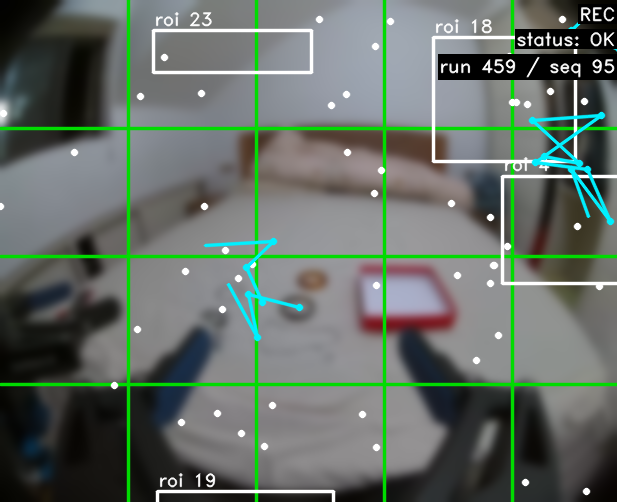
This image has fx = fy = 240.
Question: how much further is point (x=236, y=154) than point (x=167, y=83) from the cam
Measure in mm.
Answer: 834

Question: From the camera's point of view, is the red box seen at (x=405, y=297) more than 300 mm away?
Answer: yes

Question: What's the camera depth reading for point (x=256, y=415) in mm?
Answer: 290

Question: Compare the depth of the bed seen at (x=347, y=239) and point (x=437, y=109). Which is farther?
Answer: point (x=437, y=109)

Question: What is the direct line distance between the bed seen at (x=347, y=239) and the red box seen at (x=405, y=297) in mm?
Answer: 387

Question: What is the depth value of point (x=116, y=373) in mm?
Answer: 319

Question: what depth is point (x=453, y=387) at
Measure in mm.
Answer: 61

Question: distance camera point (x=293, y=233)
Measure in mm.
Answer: 944

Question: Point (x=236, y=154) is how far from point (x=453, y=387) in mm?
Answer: 2371

